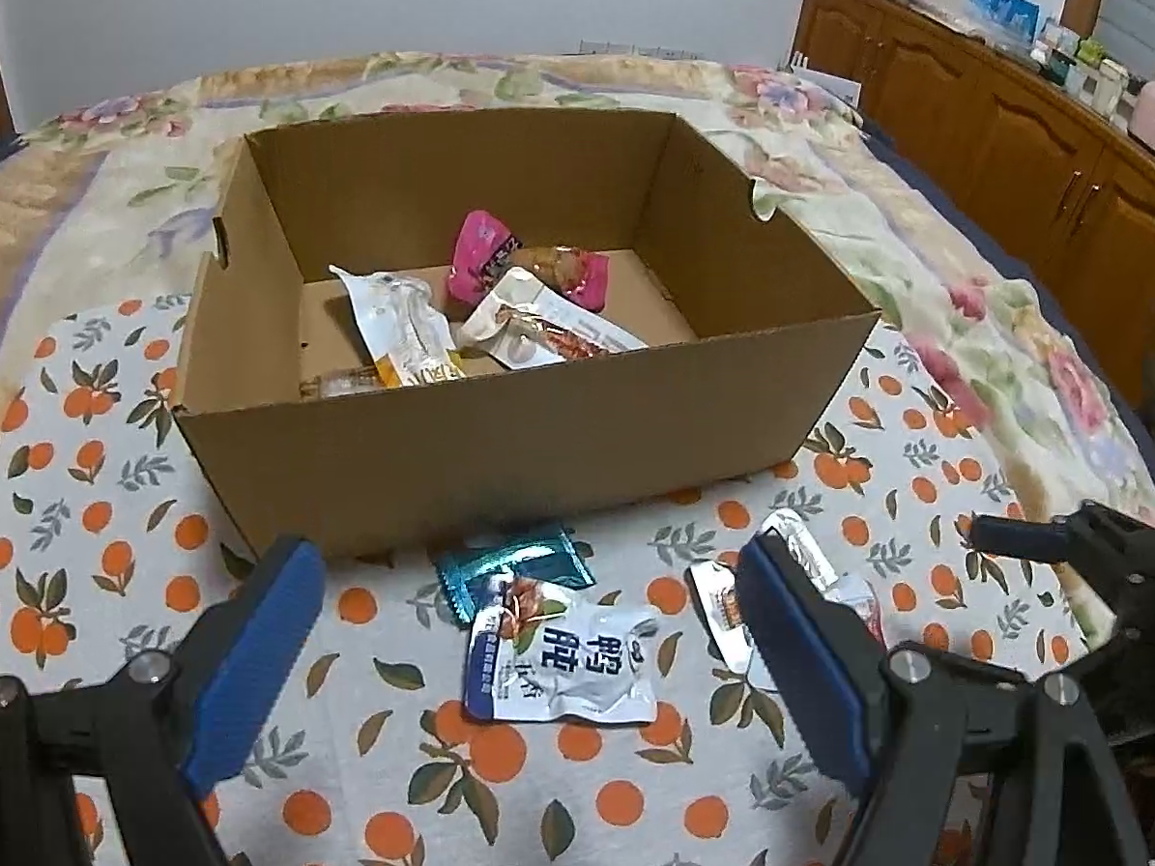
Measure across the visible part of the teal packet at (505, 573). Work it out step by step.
Real size ≈ 6.8 cm
Edge pixels: (443, 594), (577, 551)
Size in the image = √((577 - 443)² + (594 - 551)²) = 141 px
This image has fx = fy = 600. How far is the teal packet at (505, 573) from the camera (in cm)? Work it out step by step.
Depth = focal length × real size / size in the image = 600 × 6.8 / 141 = 28.9 cm
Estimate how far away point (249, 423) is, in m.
0.185
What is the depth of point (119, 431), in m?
0.308
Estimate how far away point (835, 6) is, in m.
1.438
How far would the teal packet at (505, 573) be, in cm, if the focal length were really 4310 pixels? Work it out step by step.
Depth = focal length × real size / size in the image = 4310 × 6.8 / 141 = 207.9 cm
